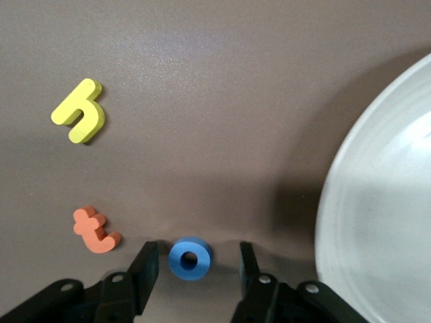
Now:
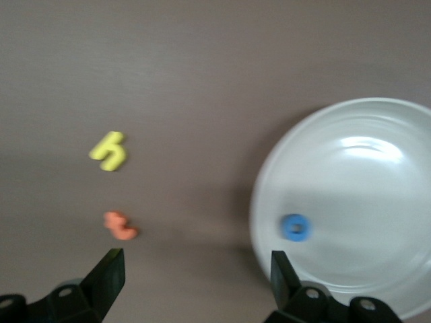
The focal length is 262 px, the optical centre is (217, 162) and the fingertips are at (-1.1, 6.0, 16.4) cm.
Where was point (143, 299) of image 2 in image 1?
out of view
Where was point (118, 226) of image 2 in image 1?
[90, 231]
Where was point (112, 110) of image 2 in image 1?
[87, 44]
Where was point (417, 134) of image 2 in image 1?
out of view
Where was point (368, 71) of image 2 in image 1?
out of view
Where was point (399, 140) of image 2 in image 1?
out of view
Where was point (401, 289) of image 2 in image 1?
out of view
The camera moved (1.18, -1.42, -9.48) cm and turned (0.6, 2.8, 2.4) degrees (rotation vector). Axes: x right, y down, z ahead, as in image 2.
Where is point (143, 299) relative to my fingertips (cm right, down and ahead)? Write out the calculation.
Match in image 1: out of view, so can't triangulate
Depth by eye ≈ 25.9 cm
Right of the camera ≈ -7.4 cm
Down from the camera ≈ 13.7 cm
From the fingertips = (right, down, depth) − fingertips = (-7.4, 13.7, 25.9) − (-1.1, 6.0, 16.4) = (-6.3, 7.7, 9.5) cm
Between the fingers? no
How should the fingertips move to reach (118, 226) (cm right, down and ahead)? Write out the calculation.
Match in image 1: (90, 231)
Lens distortion: small
Without the rotation = (90, 231) rotated by (-0.6, -2.8, -2.4) degrees = (77, 241)
Shift in x = 77 − 118 = -41 px
Pixels from centre = 77 − 217 = -140 px
Depth = (focal length × move right − pixels from centre × move ahead) / shift = (262 × 1.18 − (-140) × (-9.48)) / (-41) = (309.16 − 1327.2) / (-41) = -1018.04 / (-41) = 24.8 cm
Right of the camera = (x − centre x) × depth / focal length = (118 − 217) × 24.8 / 262 = -9.4 cm
Down from the camera = (y − centre y) × depth / focal length = (226 − 162) × 24.8 / 262 = 6.1 cm
From the fingertips = (right, down, depth) − fingertips = (-9.4, 6.1, 24.8) − (-1.1, 6.0, 16.4) = (-8.3, 0.1, 8.4) cm
Between the fingers? no
